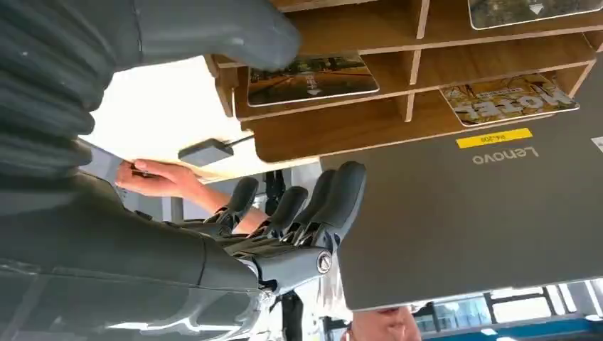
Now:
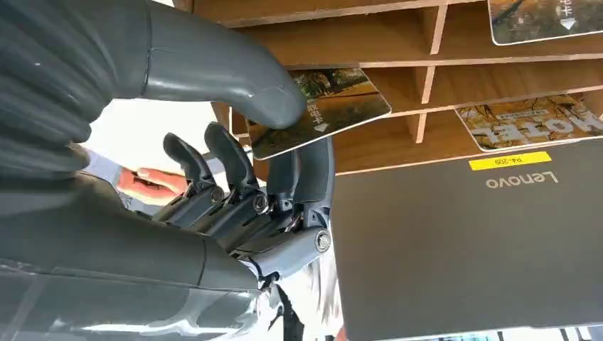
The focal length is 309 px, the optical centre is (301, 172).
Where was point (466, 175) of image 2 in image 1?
[454, 152]
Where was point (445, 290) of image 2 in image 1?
[436, 258]
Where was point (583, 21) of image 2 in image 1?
[549, 7]
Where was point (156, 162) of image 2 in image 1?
[155, 152]
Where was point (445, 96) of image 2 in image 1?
[431, 78]
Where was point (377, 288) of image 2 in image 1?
[374, 259]
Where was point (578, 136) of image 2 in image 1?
[546, 110]
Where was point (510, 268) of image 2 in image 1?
[494, 235]
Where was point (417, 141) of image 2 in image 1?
[406, 120]
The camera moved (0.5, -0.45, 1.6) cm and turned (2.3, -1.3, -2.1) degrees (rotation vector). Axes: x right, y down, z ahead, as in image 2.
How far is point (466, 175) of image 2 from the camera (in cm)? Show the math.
Same point in image 1: (454, 152)
Lens distortion: small
Without the rotation = (454, 152) rotated by (-2.3, 1.3, 2.1) degrees = (463, 170)
Parallax in y = 170 − 175 = -5 px, too small to triangulate
Depth ≈ 29.4 cm
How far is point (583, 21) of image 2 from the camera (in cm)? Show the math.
Same point in image 1: (549, 7)
Lens distortion: small
Without the rotation = (549, 7) rotated by (-2.3, 1.3, 2.1) degrees = (561, 29)
Parallax in x = 561 − 583 = -22 px
Pixels from centre = 561 − 301 = 260 px
Depth = (focal length × move right − pixels from centre × move ahead) ÷ parallax = (309 × 0.5 − 260 × 1.6) ÷ (-22) = (154.5 − 416) ÷ (-22) = -261.5 ÷ (-22) = 11.9 cm
